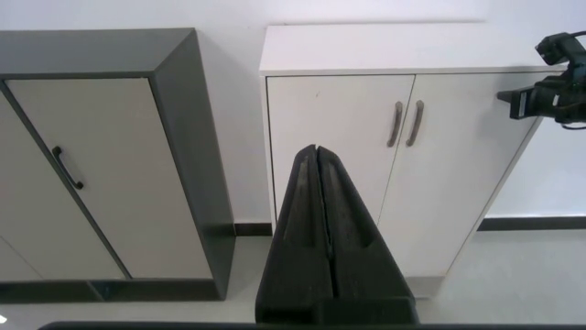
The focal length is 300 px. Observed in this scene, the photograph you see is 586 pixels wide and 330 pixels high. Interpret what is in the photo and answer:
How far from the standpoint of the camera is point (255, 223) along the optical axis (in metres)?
1.13

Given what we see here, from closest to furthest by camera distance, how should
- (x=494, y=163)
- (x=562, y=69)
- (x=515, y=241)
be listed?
(x=562, y=69) < (x=494, y=163) < (x=515, y=241)

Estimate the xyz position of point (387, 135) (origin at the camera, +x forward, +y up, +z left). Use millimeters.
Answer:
(574, 63, -179)

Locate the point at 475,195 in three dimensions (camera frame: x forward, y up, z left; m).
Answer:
(0.680, -0.059, -0.407)

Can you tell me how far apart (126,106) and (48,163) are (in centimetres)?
23.8

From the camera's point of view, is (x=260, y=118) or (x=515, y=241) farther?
(x=515, y=241)

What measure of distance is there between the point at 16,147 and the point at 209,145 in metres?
0.38

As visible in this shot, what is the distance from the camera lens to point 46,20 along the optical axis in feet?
2.28

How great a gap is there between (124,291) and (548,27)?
1380 millimetres

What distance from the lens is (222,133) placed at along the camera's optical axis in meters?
0.89

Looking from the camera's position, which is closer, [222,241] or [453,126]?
[453,126]

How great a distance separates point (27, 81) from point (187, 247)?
0.47 meters

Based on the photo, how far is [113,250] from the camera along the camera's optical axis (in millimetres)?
802

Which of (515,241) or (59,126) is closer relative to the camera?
(59,126)

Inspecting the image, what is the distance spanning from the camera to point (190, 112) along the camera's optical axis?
2.207 ft

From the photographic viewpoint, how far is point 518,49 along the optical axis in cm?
55.0

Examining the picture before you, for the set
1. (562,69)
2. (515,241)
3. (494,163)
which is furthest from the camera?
(515,241)

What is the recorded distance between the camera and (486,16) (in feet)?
2.34

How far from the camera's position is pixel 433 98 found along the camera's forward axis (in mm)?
527

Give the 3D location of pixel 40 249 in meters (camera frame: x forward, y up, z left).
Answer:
(0.806, -0.210, 0.656)

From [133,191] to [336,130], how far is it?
449 mm

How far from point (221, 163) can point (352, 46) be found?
0.54 meters

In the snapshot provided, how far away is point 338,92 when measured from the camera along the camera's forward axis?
51.6 centimetres
